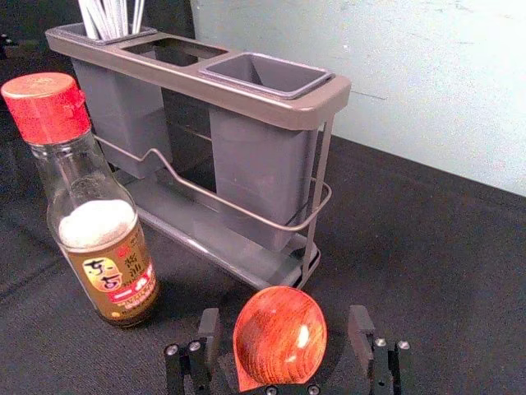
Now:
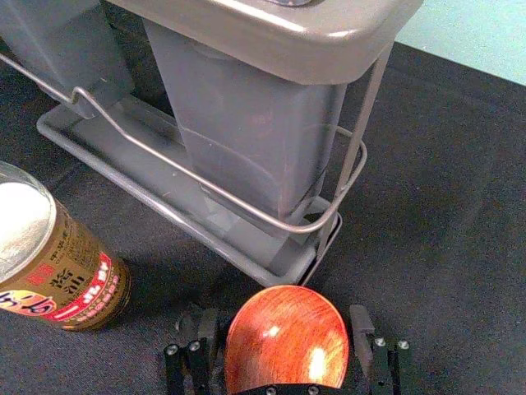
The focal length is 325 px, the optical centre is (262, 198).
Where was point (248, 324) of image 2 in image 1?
[252, 316]
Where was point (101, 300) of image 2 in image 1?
[144, 293]
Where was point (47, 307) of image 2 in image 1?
[115, 283]
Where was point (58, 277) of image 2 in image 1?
[130, 258]
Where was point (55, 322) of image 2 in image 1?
[110, 305]
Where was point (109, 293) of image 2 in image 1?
[149, 290]
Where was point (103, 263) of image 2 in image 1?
[150, 265]
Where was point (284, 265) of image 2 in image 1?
[279, 279]
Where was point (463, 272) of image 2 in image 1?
[413, 292]
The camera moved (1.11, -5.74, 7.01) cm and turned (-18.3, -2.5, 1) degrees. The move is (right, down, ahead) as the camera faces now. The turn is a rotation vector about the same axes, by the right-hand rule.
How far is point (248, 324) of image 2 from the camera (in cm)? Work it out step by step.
Match in image 1: (252, 316)
Lens distortion: small
Corrected for the turn = (252, 316) rotated by (18.3, 2.5, -1) degrees = (268, 207)
Disparity in y = 207 - 324 = -117 px
Pixels from centre = 207 - 198 = 9 px
Depth = (focal length × move down - pixels from centre × move ahead) / disparity = (325 × (-5.74) - 9 × 7.01) / (-117) = (-1865.5 - 63.09) / (-117) = -1928.59 / (-117) = 16.5 cm
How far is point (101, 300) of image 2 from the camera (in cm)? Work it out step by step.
Match in image 1: (144, 293)
Lens distortion: small
Corrected for the turn = (144, 293) rotated by (18.3, 2.5, -1) degrees = (165, 188)
Disparity in y = 188 - 300 = -112 px
Pixels from centre = 188 - 198 = -10 px
Depth = (focal length × move down - pixels from centre × move ahead) / disparity = (325 × (-5.74) - (-10) × 7.01) / (-112) = (-1865.5 - (-70.1)) / (-112) = -1795.4 / (-112) = 16.0 cm
